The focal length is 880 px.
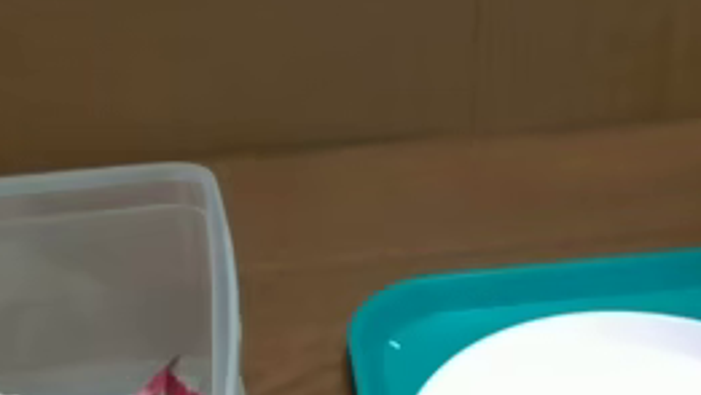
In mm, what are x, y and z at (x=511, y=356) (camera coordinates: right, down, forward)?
(68, 67, 364)

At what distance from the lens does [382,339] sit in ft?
1.323

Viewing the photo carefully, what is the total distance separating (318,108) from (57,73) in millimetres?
172

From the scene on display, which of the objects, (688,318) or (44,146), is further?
(44,146)

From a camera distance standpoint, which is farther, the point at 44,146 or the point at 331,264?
the point at 44,146

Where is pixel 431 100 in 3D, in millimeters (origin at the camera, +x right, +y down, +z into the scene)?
(57, -67, 617)

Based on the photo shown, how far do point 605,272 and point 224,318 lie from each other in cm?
24.5

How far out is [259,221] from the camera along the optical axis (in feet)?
1.730

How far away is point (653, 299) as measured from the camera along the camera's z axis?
0.426m

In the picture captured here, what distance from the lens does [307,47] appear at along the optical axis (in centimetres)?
59.1

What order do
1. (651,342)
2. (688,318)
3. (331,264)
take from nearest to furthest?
1. (651,342)
2. (688,318)
3. (331,264)

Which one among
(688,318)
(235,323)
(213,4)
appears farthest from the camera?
(213,4)

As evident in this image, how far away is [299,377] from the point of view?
38.9cm

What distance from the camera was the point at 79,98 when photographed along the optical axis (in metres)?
0.590

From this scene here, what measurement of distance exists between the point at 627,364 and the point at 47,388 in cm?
25.0

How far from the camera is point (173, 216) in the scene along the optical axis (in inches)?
13.43

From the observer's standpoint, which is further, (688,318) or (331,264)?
(331,264)

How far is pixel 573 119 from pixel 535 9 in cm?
8.8

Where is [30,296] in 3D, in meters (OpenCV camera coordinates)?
(-0.128, 0.041, 0.355)

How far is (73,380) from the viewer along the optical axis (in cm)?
37.5

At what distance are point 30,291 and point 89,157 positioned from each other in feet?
0.880

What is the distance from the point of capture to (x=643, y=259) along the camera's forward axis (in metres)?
0.435
